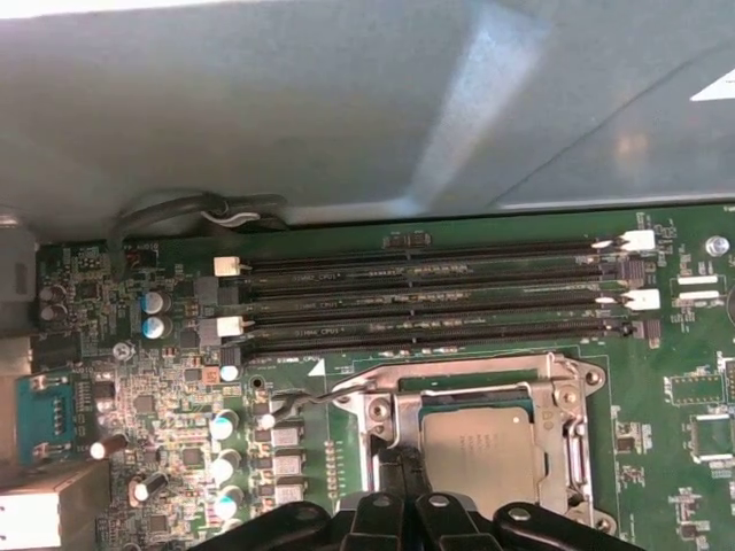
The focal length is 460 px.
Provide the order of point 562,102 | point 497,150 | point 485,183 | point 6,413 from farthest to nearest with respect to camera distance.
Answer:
point 6,413 → point 485,183 → point 497,150 → point 562,102

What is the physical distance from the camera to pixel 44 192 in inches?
4.29

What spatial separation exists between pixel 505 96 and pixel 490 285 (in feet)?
0.347

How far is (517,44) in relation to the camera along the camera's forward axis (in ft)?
0.184

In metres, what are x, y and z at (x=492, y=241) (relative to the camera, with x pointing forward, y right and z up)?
(0.170, 0.047, 0.015)

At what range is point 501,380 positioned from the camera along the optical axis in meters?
0.167

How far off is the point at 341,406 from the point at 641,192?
0.130 meters

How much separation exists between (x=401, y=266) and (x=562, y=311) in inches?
2.44

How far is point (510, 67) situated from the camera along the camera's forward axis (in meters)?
0.062

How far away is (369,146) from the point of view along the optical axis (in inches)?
3.97

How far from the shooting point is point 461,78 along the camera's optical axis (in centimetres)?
7.0

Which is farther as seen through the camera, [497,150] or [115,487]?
[115,487]

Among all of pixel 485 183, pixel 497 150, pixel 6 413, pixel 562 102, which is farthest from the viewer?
pixel 6 413

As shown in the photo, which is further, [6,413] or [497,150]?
[6,413]

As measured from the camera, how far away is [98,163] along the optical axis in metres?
0.099

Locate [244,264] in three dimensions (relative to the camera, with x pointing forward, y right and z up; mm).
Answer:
(164, -45, 6)

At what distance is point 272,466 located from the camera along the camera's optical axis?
0.531 ft

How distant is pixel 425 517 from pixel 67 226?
13.7cm

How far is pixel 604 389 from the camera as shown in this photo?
0.170m

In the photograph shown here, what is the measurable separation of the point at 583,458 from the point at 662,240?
8.7 cm

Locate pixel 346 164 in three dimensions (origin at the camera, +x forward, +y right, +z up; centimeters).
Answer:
(11.4, -0.5, 2.9)

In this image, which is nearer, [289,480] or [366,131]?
[366,131]

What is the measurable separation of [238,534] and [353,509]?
2.6 cm
